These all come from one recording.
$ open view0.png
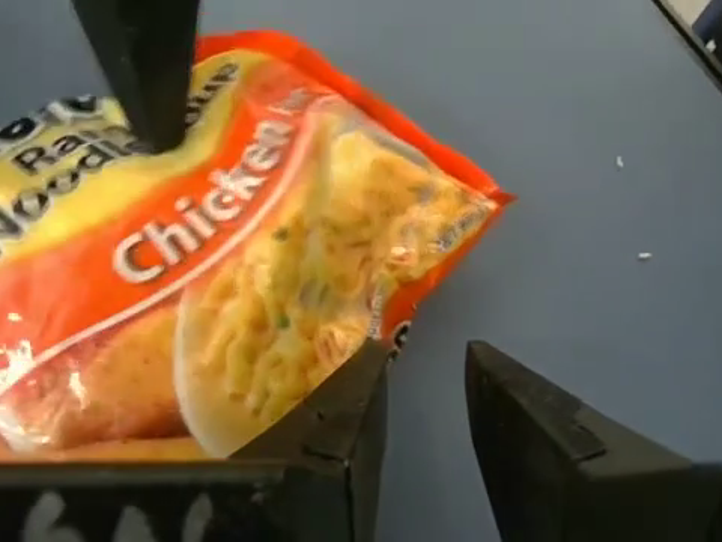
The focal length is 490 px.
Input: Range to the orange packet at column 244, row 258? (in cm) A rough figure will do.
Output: 10
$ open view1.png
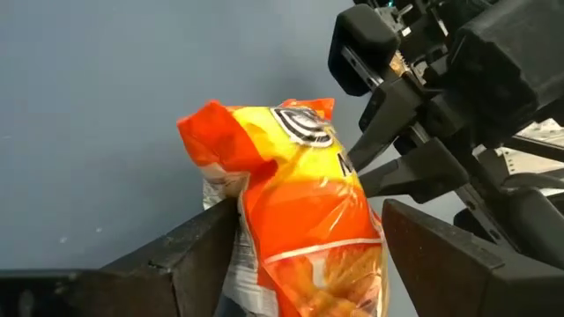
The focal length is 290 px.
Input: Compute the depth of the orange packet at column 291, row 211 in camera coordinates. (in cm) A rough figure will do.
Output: 9
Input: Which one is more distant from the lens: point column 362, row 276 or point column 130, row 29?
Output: point column 130, row 29
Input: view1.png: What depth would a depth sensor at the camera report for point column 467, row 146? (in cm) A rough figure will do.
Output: 16
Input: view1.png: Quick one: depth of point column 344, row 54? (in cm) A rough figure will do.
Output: 20
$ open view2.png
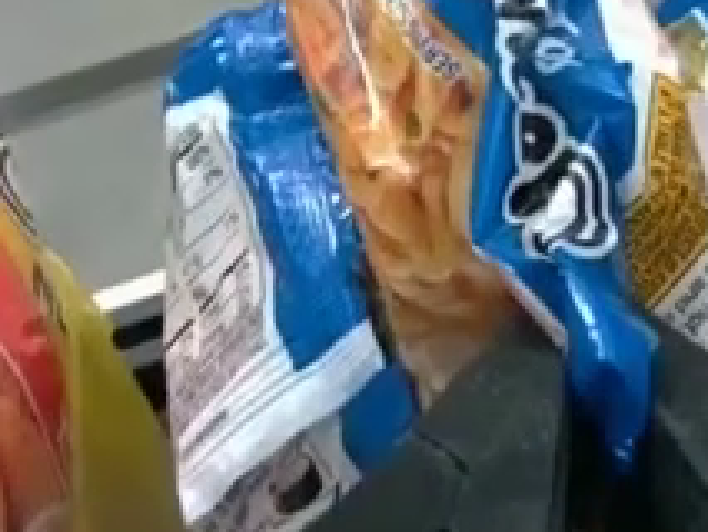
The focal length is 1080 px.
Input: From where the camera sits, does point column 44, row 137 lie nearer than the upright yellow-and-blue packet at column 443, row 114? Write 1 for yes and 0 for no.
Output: 0
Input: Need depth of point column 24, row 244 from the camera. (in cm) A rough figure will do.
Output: 19
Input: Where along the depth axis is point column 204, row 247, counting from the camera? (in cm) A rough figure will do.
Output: 15
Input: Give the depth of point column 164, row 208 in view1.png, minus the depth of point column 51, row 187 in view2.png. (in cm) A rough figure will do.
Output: -143
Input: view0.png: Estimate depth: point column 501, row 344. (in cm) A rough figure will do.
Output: 15
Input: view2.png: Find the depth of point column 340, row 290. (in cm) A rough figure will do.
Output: 13
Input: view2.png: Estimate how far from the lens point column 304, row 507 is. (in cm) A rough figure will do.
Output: 12
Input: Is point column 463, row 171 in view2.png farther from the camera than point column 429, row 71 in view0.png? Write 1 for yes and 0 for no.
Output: 0
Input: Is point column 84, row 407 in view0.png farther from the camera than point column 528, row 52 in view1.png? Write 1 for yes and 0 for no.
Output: 0
